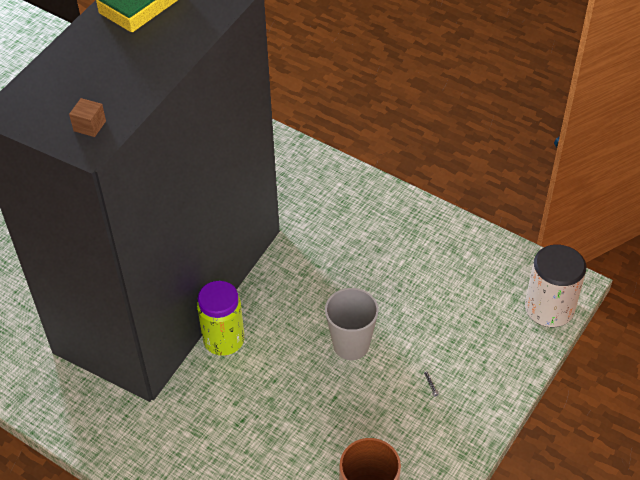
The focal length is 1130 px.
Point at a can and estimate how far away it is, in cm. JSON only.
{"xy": [555, 285], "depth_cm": 158.1}
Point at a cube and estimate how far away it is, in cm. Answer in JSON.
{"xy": [87, 117], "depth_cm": 124.0}
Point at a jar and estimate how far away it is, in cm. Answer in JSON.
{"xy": [220, 318], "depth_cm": 156.7}
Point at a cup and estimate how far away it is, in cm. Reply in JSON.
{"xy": [351, 316], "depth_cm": 163.9}
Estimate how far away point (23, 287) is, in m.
1.72
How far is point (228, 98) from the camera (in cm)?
144.3
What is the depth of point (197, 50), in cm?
134.7
